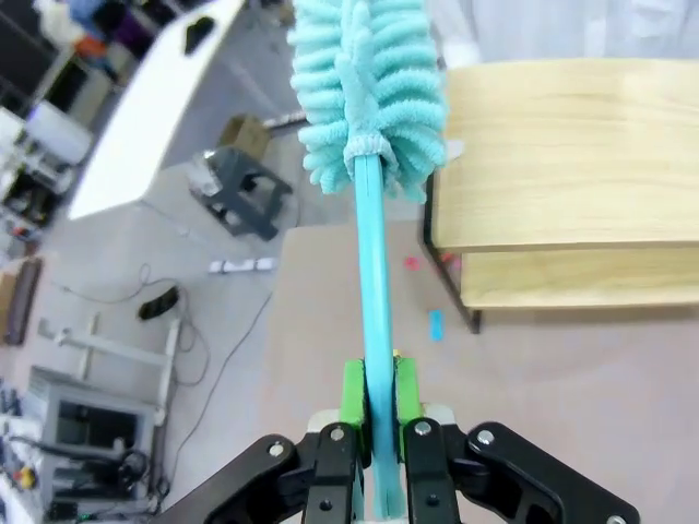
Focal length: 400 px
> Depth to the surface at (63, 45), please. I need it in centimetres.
321.4 cm.
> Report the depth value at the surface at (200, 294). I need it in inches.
83.2 in.
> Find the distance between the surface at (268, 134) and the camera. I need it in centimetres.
241.4 cm.
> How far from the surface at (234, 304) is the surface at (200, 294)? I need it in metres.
0.280 m.
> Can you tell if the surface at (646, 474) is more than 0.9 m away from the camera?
No.
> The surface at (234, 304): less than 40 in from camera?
No.
